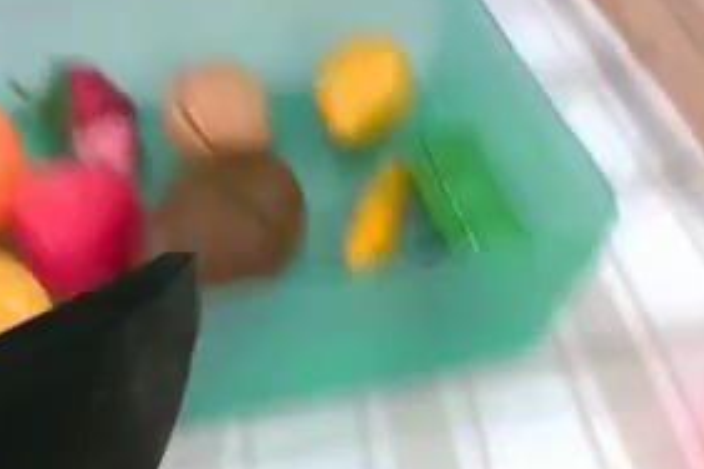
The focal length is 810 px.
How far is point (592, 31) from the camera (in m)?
0.44
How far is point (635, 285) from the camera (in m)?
0.31
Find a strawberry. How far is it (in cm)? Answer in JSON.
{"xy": [78, 225], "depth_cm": 26.6}
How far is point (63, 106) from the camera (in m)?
0.34
